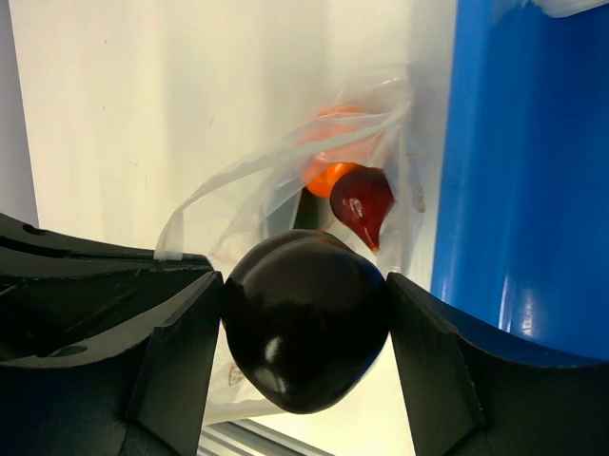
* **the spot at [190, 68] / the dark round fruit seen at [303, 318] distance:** 43.1 centimetres.
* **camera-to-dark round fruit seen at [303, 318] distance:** 11.9 centimetres.
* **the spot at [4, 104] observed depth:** 68.2 centimetres.
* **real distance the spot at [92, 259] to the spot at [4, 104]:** 74.6 centimetres.
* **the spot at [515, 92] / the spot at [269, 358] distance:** 27.8 centimetres.
